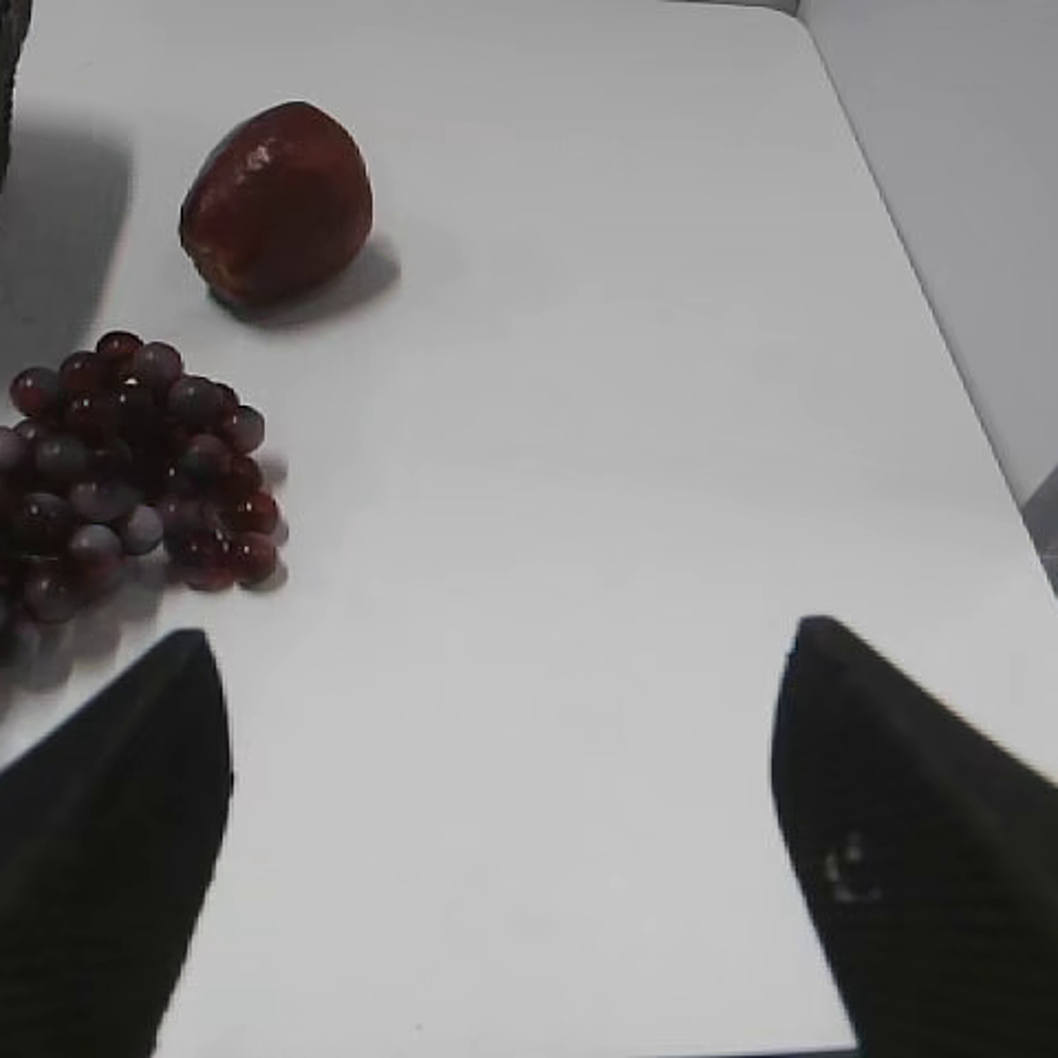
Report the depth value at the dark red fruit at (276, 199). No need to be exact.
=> 45 cm from the camera.
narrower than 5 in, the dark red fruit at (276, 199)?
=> yep
